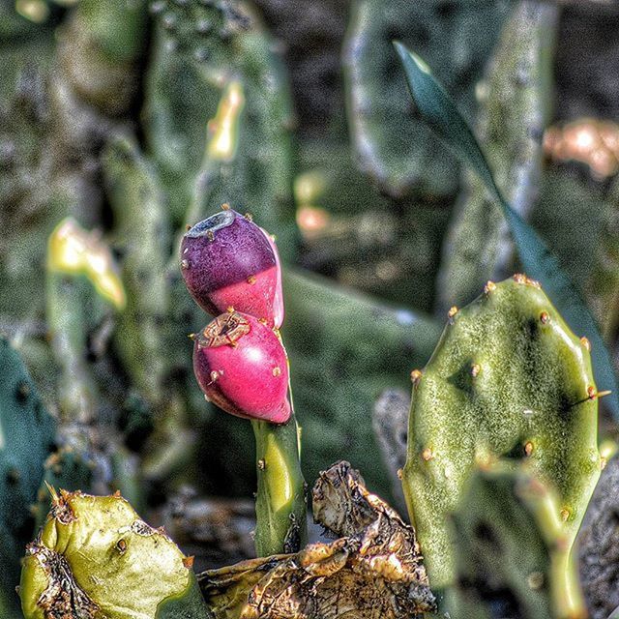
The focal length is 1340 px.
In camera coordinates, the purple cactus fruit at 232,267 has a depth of 23.0 inches.
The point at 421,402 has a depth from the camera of 24.3 inches.
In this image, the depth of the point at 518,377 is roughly 24.4 inches.
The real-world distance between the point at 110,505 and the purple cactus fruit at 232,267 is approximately 4.8 inches.
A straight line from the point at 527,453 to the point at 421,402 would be 2.1 inches long.
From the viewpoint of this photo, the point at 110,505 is 23.9 inches away.
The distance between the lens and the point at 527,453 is 24.0 inches.
